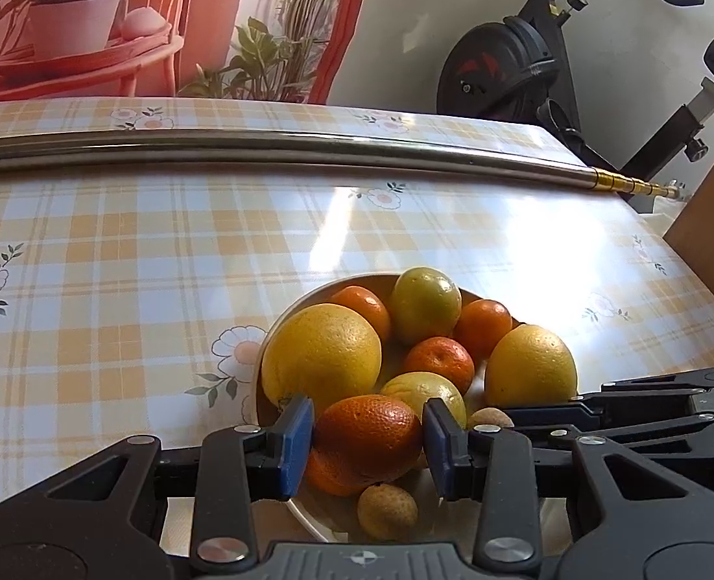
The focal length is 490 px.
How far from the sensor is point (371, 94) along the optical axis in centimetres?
155.6

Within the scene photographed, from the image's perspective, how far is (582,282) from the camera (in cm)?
41.2

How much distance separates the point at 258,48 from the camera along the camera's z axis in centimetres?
83.9

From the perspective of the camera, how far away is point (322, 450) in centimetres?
14.5

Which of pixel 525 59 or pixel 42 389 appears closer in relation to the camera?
pixel 42 389

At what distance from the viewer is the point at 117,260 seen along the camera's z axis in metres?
0.278

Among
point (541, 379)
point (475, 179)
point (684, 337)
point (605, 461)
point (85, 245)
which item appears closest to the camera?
point (605, 461)

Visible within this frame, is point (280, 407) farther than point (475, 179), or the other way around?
point (475, 179)

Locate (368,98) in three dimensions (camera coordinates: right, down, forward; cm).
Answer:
(3.6, -65.4, 156.0)

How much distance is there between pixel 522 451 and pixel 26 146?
0.383 metres

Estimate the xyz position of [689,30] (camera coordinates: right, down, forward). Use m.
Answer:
(0.898, -0.708, 0.938)

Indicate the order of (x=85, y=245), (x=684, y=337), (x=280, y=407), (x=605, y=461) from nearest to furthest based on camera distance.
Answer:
(x=605, y=461)
(x=280, y=407)
(x=85, y=245)
(x=684, y=337)

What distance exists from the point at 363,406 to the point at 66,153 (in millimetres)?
314

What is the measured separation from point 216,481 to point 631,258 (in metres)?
0.525

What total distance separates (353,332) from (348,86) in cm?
146.1

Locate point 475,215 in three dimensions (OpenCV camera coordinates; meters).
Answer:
(0.109, -0.069, 0.437)

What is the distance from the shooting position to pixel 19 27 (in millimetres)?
427

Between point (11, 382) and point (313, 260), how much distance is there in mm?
209

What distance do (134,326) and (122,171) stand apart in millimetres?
158

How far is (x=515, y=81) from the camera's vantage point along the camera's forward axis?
115.8 cm

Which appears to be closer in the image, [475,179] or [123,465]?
[123,465]

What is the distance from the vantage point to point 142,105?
1.409 ft

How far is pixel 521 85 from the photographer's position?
3.814 feet
